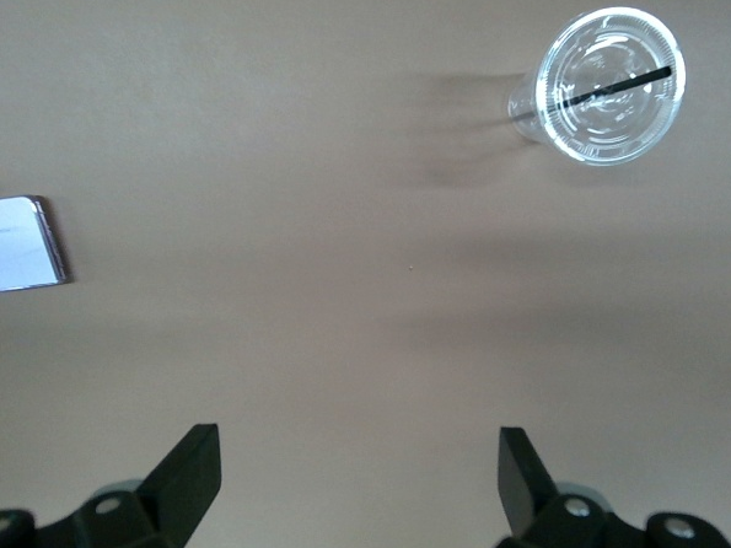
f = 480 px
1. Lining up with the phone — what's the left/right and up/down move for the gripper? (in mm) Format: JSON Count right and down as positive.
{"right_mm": -332, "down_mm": -34}
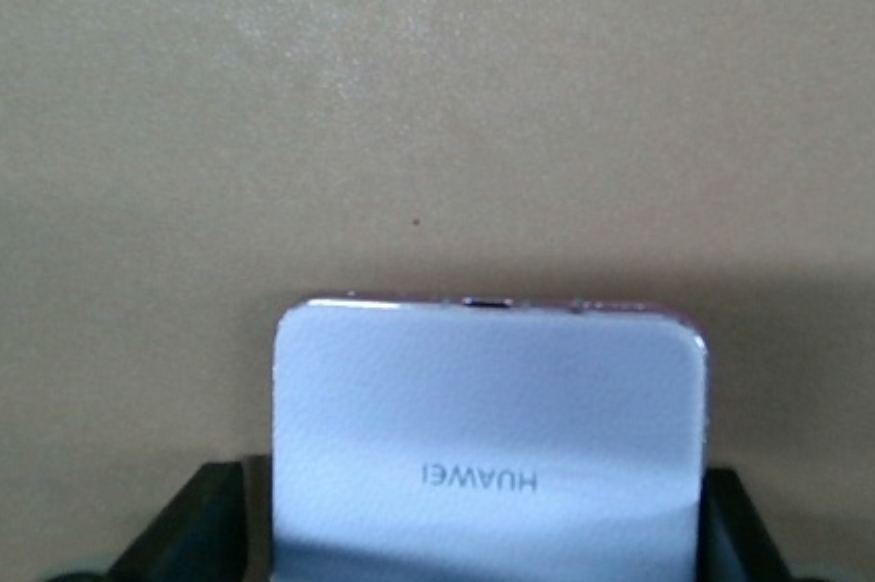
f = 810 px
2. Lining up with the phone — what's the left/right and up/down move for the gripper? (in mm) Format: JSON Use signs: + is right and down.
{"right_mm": 3, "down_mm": -18}
